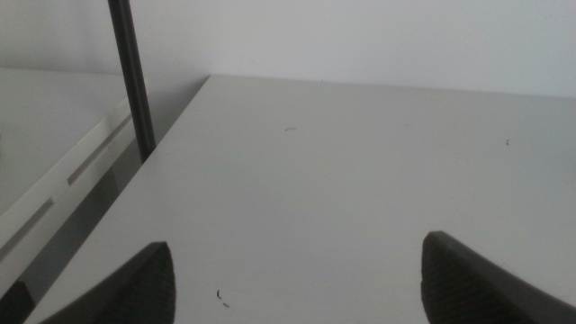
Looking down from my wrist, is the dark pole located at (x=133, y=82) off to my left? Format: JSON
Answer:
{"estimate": true}
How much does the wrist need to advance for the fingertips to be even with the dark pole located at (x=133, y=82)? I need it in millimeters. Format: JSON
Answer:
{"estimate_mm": 305}
